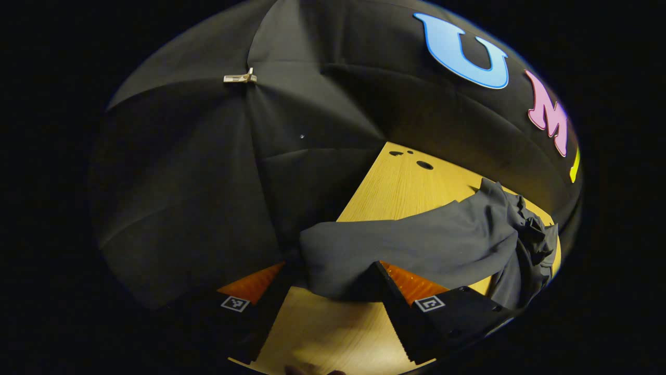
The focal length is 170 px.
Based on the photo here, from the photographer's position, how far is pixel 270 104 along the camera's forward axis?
36.0cm

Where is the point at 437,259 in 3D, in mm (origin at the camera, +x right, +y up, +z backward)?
(132, -96, -163)

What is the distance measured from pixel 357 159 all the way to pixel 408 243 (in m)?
0.426

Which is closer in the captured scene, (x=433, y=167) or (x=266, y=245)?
(x=433, y=167)

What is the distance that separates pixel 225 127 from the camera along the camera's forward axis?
1.013 ft

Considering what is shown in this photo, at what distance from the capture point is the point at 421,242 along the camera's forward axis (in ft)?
0.612

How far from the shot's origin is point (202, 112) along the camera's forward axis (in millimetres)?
236

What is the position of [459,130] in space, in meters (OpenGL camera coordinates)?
(0.394, 0.215, -0.370)

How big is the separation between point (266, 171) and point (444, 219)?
452 mm

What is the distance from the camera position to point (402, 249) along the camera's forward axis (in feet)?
0.581

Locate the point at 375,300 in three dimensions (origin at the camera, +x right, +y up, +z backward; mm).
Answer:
(43, -122, -129)

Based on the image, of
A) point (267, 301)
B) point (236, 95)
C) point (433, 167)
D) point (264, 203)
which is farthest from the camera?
point (264, 203)

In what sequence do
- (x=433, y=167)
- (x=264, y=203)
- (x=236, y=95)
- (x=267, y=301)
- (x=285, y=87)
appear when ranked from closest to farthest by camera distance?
1. (x=267, y=301)
2. (x=236, y=95)
3. (x=285, y=87)
4. (x=433, y=167)
5. (x=264, y=203)

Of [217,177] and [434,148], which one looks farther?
[434,148]

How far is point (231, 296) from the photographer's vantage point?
0.218ft

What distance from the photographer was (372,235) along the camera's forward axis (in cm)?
19.1

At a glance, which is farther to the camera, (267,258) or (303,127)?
(267,258)

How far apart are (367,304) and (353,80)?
0.559 meters

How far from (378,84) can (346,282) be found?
52.4 centimetres

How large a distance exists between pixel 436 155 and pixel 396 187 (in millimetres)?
312

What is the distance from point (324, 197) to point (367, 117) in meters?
0.346

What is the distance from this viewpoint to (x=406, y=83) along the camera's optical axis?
0.340 meters

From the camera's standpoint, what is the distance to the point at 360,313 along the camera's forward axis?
4.80 inches
